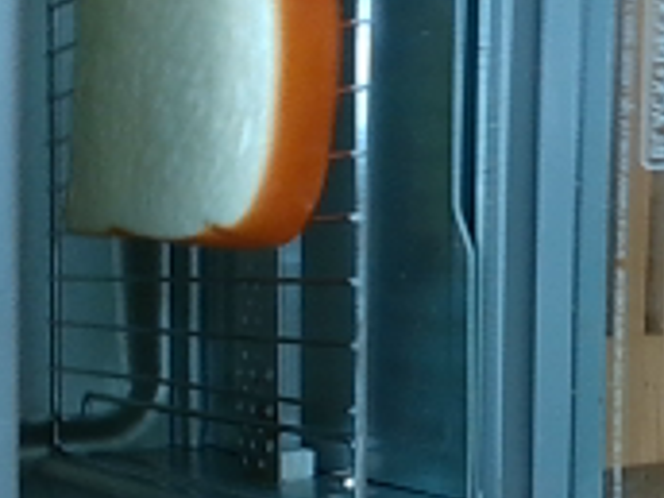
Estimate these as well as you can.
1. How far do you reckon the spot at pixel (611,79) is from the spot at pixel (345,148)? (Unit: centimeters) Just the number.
8.2
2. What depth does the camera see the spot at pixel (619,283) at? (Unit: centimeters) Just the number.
34.2
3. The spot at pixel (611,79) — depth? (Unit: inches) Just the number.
13.6
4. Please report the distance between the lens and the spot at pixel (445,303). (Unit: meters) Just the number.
0.373
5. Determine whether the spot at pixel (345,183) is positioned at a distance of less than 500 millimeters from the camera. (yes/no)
Yes
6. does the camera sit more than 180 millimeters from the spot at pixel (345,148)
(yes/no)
Yes
